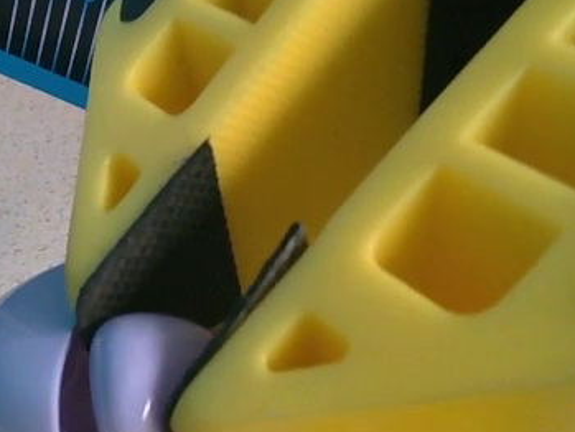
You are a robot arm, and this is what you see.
### What distance separates the lilac earbud located at 139,383 from the camera?
About 5.5 cm.

### closer to camera: pixel 37,142 or the lilac case located at 7,391?
The lilac case located at 7,391.

### What's the range from the camera to pixel 234,32?
About 6.8 cm.

